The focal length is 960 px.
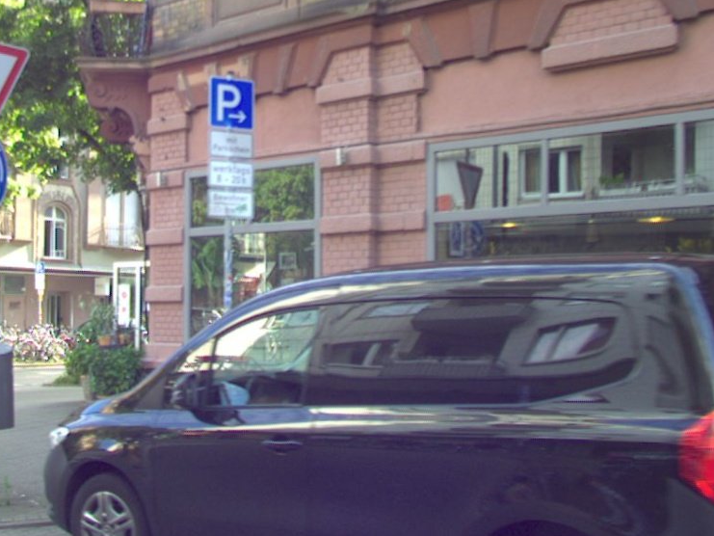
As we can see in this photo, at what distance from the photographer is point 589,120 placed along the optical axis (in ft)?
29.7

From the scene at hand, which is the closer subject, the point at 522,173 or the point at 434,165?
the point at 434,165

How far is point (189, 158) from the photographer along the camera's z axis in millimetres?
11659

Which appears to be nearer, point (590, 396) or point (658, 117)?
point (590, 396)

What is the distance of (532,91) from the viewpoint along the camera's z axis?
940 centimetres

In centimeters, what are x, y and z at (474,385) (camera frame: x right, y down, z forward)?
(49, 49, 427)

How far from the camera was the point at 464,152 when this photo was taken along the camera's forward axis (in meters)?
10.4

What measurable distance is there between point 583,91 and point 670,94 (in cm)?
80

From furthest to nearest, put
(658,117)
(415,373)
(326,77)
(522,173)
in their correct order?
(522,173) → (326,77) → (658,117) → (415,373)

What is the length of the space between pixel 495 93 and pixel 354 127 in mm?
1495

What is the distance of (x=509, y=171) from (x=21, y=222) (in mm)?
26085

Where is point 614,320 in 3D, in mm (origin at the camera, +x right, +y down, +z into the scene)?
(995, 205, 4028)

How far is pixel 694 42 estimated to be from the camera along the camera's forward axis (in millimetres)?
8661

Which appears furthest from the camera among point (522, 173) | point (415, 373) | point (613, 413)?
point (522, 173)

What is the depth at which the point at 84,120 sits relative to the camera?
22023 mm

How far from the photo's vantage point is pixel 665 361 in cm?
394

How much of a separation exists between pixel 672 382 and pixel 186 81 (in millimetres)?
8806

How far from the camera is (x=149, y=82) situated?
11988 millimetres

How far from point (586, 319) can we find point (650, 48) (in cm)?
540

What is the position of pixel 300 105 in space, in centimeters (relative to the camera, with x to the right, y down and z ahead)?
(-65, -176, 1078)

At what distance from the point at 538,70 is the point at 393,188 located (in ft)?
5.85

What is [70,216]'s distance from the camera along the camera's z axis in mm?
38003

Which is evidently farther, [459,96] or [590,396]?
[459,96]
